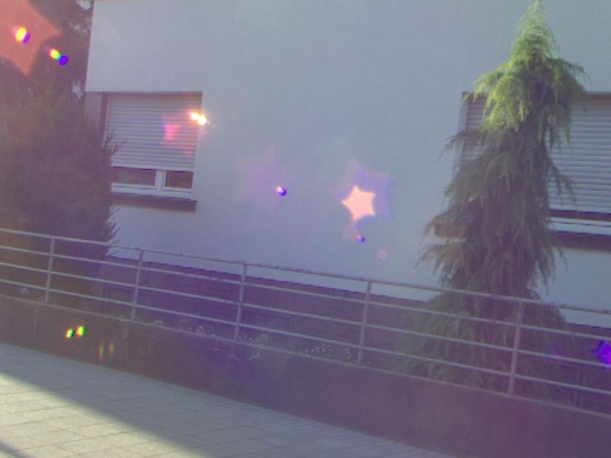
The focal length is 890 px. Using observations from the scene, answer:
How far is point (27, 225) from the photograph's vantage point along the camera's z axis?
37.6 feet

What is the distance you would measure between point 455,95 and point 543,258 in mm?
3078

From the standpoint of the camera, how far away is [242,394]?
7.96 m

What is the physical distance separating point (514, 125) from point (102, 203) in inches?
247

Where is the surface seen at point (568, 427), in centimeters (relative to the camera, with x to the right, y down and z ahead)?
(183, 133, 592)

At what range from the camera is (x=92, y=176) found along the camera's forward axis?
11.9 metres

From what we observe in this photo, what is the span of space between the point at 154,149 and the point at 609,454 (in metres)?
9.63

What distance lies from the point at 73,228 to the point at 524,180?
20.0 ft

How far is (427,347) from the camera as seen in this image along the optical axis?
8303 mm

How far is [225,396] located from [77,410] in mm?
1385

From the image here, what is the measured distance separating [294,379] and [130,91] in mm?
7748

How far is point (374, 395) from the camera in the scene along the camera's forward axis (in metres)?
7.07

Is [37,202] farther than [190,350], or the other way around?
[37,202]

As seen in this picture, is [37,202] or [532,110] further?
[37,202]

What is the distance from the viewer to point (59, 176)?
1153cm

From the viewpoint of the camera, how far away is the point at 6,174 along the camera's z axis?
11.4 m

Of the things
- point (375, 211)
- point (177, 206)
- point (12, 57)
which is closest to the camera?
point (375, 211)

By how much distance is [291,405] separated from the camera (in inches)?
298

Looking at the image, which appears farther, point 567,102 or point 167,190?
point 167,190

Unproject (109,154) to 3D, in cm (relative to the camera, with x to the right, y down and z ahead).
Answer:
(-249, -90, 1218)

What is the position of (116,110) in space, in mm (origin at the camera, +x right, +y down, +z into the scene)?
(-2857, -1746, 14581)

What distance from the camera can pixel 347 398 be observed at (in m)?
7.21

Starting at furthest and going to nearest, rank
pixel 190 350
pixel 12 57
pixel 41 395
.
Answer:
pixel 12 57 → pixel 190 350 → pixel 41 395
